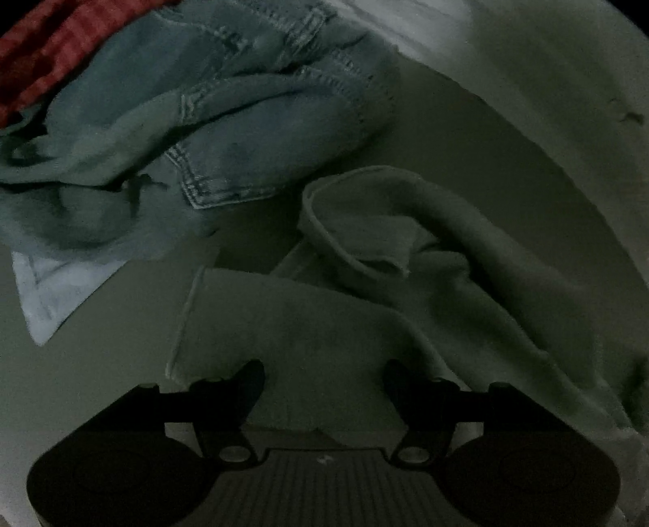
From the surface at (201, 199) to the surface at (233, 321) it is 6.5 centimetres.
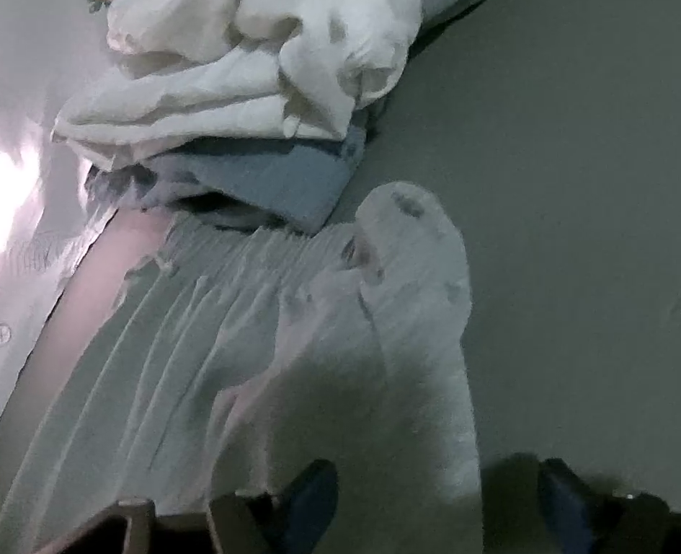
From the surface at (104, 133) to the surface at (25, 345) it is 36.5 centimetres.
